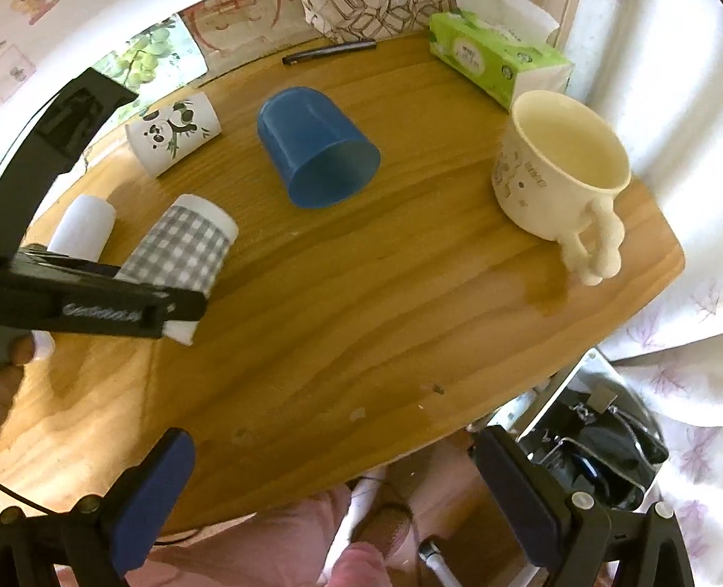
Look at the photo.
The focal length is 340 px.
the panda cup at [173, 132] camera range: 25.2 cm
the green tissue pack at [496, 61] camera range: 24.1 cm
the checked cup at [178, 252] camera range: 17.5 cm
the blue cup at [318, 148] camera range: 20.7 cm
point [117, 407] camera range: 21.9 cm
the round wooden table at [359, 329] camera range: 22.5 cm
